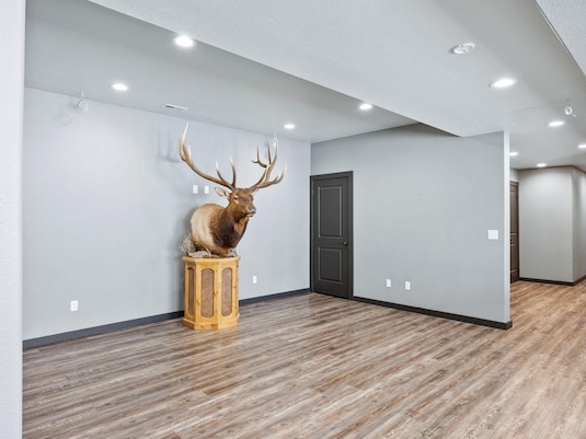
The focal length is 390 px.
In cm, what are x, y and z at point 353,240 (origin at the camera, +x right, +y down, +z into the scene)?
(98, 34, 626)

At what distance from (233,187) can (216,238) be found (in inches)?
26.3

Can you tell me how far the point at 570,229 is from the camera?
7733mm

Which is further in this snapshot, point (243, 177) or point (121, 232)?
point (243, 177)

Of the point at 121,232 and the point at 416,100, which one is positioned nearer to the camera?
the point at 416,100

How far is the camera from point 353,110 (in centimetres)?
463

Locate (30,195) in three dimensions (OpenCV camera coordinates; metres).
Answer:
(-2.69, -0.25, 3.96)

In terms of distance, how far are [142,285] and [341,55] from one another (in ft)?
11.9

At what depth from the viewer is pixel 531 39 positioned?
2.49 m

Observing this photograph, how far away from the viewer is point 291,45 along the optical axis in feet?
7.90

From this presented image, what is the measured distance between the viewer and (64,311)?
13.7 ft

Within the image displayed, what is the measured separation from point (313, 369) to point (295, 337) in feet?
2.99

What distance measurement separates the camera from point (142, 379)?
317cm

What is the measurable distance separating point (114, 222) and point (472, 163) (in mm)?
4509

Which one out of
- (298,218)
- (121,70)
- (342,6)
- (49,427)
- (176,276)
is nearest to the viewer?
(342,6)

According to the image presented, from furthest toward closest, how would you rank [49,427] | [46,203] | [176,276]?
[176,276] > [46,203] > [49,427]

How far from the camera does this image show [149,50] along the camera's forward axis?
3028 millimetres

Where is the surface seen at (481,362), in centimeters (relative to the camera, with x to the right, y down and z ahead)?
(175, 133, 357)

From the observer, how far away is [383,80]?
119 inches

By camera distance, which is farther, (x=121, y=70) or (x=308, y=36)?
(x=121, y=70)

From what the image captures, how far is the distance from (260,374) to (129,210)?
2627 mm

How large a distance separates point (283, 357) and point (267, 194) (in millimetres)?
3009

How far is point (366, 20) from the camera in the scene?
7.04 feet
